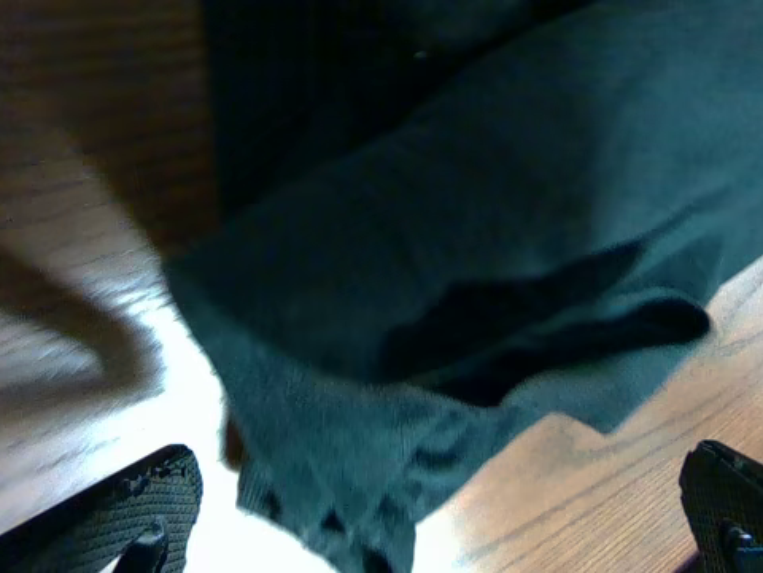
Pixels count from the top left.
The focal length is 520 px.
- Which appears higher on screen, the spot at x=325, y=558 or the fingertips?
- The fingertips
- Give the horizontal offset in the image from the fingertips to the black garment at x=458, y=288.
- Right by 0.4 cm
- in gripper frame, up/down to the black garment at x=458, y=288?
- Up by 3.6 cm
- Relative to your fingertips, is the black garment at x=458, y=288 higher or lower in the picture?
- Higher
